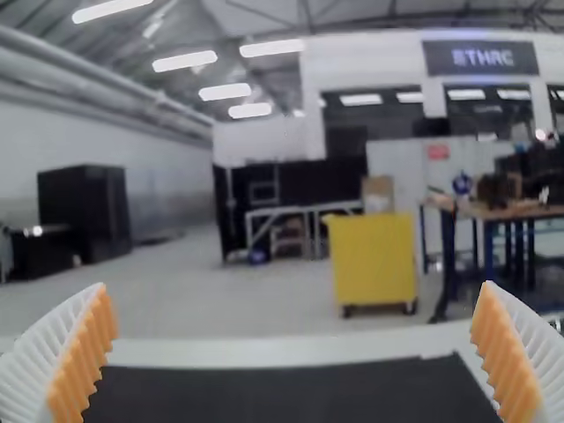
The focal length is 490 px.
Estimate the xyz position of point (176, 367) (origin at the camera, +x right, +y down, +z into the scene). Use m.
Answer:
(-0.243, 0.318, 0.992)

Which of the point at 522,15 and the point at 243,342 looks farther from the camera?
the point at 522,15

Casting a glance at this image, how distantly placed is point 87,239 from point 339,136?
3.868 m

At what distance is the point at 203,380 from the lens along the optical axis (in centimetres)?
91.1

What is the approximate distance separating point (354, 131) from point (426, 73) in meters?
1.368

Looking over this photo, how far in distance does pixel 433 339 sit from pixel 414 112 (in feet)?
19.125

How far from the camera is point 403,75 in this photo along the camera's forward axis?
6445 mm

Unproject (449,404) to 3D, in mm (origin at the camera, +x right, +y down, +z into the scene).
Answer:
(253, 286, 676)

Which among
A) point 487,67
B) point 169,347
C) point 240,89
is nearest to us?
point 169,347

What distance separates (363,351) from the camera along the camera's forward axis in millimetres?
1021

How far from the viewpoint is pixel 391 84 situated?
6.499m

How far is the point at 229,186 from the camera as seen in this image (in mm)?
7052

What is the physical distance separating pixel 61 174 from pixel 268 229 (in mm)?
3153

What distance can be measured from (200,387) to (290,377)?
17.5 centimetres

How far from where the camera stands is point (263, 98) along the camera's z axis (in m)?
8.968

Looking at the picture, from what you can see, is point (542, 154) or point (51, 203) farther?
point (51, 203)

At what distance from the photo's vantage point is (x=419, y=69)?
636.8 centimetres

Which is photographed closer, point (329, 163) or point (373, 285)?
point (373, 285)

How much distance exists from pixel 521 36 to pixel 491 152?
1991 mm

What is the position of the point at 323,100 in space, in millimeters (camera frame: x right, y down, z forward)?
(506, -1741, 6804)

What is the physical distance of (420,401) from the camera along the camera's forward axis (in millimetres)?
707

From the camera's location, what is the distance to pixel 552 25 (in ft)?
19.064

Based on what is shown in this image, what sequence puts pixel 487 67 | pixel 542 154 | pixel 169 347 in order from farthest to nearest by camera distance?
pixel 487 67, pixel 542 154, pixel 169 347
